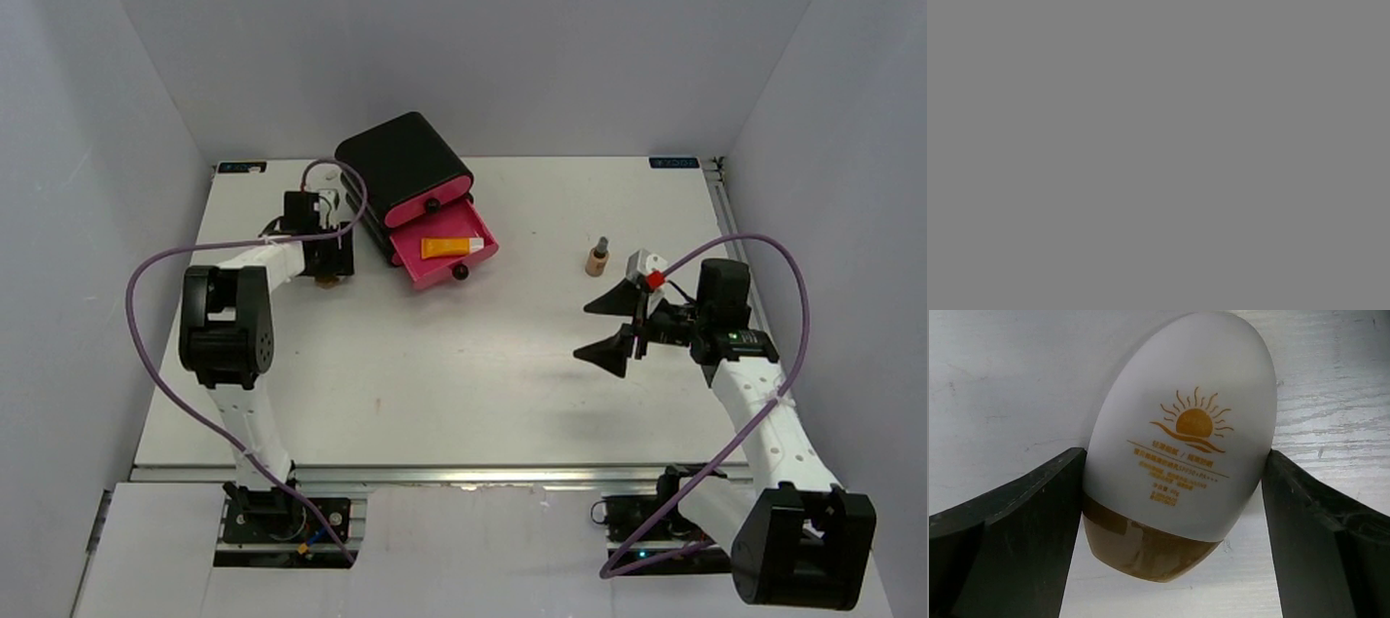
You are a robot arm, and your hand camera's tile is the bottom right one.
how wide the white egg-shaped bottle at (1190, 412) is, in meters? In reality, the white egg-shaped bottle at (1190, 412) is 0.060 meters wide.
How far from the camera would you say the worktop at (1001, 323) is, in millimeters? From where the picture was taken, the worktop at (1001, 323) is about 137 millimeters away.
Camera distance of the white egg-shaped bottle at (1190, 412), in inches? The white egg-shaped bottle at (1190, 412) has a depth from the camera of 4.9 inches.
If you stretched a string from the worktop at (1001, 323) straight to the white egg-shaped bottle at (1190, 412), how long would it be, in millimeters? The actual distance between the worktop at (1001, 323) and the white egg-shaped bottle at (1190, 412) is close to 76 millimeters.
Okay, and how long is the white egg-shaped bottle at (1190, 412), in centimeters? Physically, the white egg-shaped bottle at (1190, 412) is about 9.7 centimeters in length.
